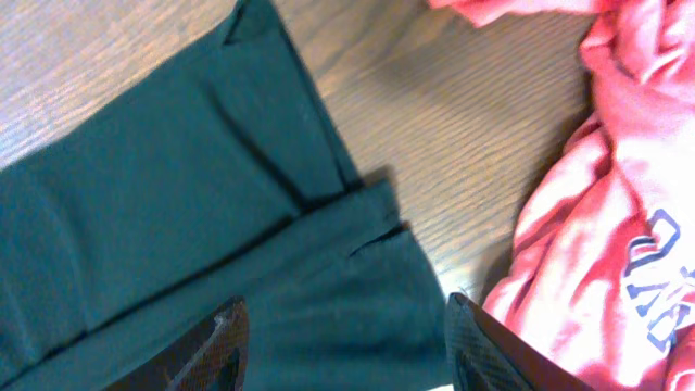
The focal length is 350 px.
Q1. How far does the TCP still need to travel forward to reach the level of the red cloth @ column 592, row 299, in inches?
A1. Roughly 4 inches ahead of the tips.

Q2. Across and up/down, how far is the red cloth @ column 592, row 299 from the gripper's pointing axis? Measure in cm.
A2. Shift 15 centimeters right and 8 centimeters down.

